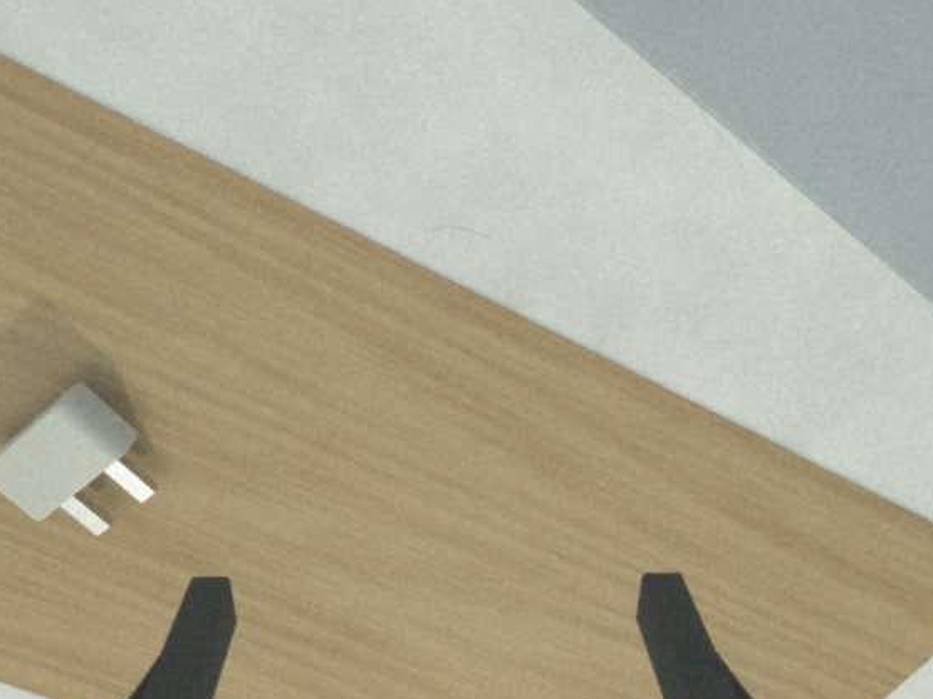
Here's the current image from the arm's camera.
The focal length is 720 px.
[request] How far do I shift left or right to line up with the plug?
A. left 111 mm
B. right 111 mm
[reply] A
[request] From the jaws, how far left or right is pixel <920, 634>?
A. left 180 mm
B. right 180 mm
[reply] B
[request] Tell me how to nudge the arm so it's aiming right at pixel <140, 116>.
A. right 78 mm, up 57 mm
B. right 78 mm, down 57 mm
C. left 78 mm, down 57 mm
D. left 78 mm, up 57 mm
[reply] D
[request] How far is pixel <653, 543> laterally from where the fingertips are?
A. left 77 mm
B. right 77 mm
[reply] B
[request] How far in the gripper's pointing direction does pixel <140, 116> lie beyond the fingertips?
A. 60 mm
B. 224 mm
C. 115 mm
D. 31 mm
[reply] C
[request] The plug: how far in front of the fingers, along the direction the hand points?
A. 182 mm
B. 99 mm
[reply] B
